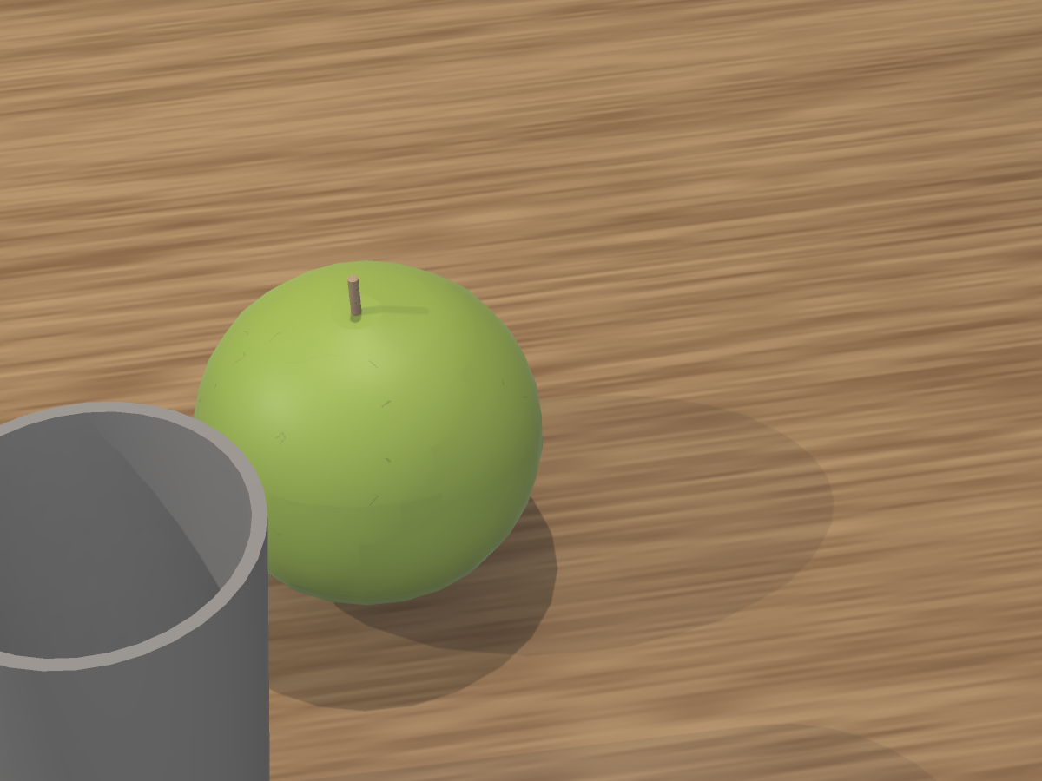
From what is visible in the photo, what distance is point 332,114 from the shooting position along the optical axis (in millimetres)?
788

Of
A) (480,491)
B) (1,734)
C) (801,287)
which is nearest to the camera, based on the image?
(1,734)

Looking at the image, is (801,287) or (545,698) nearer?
(545,698)

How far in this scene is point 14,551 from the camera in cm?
54.1

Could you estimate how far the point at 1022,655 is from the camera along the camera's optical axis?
2.048ft

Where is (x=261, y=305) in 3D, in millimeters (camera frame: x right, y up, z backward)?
(-61, 20, -618)

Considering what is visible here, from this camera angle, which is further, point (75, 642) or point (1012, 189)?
point (1012, 189)

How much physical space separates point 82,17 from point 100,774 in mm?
380

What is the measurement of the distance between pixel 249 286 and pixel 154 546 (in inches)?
7.54

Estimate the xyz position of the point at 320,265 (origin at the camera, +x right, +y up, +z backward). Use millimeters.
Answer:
(-56, 35, -737)

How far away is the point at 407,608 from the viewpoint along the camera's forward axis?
2.105 ft

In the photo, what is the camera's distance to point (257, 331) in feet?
2.001

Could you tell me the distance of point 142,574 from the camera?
555mm

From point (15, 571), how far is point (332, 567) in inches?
3.41

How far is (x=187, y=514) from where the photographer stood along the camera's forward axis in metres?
0.540

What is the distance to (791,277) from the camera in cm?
72.7

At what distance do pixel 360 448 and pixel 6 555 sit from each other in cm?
8.9

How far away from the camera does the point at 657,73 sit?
0.797 meters

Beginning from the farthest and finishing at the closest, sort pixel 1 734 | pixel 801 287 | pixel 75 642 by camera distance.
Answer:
pixel 801 287, pixel 75 642, pixel 1 734

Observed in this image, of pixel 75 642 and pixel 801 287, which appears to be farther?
pixel 801 287

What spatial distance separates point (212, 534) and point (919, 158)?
0.303 meters

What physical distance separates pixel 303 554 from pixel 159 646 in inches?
4.83

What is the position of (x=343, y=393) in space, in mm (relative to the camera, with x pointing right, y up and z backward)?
(-40, -1, -593)
